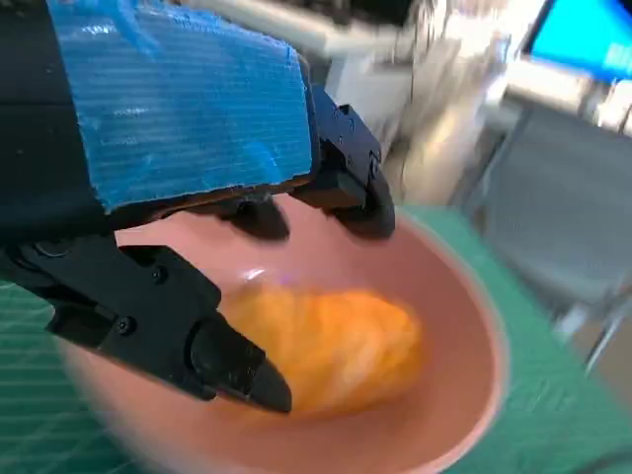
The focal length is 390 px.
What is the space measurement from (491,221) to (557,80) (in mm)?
536

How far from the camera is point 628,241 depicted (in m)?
0.82

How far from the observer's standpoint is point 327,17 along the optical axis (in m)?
1.14

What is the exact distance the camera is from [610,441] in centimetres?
26.7

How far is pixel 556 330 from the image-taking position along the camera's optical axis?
1.174 ft

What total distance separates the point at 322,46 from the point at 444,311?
36.81 inches

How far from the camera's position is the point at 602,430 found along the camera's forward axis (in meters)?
0.27

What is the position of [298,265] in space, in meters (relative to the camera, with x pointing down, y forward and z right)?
(0.018, 0.266, -0.011)

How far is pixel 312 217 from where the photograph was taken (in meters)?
0.27

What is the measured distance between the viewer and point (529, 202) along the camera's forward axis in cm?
88.7

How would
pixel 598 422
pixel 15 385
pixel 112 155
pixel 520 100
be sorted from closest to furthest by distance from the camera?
1. pixel 112 155
2. pixel 15 385
3. pixel 598 422
4. pixel 520 100

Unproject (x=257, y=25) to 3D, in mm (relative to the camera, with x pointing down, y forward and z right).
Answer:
(-577, 1035, -154)

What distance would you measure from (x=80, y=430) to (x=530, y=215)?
3.127ft

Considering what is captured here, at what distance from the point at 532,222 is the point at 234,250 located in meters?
0.86

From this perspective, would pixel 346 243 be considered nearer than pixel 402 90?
Yes

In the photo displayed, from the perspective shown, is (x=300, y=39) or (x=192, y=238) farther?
(x=300, y=39)

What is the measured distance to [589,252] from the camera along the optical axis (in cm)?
86.7

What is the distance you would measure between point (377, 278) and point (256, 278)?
0.08 m

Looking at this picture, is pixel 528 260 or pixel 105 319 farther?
pixel 528 260

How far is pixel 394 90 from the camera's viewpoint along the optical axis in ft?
4.69

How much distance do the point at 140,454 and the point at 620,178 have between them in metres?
0.95

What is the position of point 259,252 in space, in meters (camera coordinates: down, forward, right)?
(0.008, 0.257, -0.037)

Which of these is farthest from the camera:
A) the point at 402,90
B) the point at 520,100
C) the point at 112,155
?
the point at 402,90
